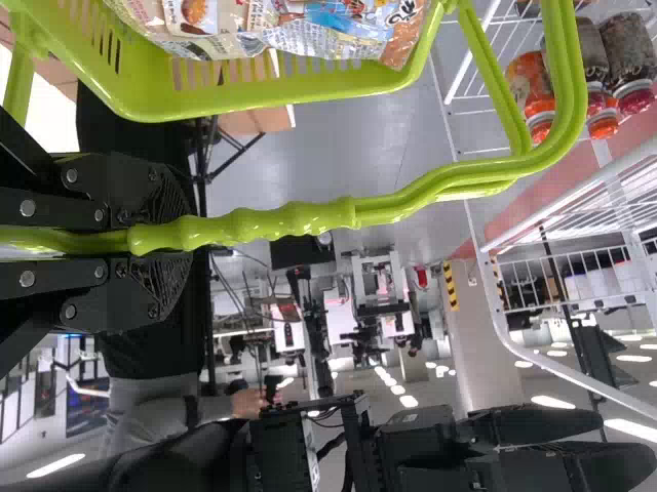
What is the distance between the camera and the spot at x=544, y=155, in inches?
~7.0 inches
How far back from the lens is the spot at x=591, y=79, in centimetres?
~52.9 centimetres
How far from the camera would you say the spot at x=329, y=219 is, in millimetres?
~166 millimetres
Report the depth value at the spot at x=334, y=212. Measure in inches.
~6.6 inches
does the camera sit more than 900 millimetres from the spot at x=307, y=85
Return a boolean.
false
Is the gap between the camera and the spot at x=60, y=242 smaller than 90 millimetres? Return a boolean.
false
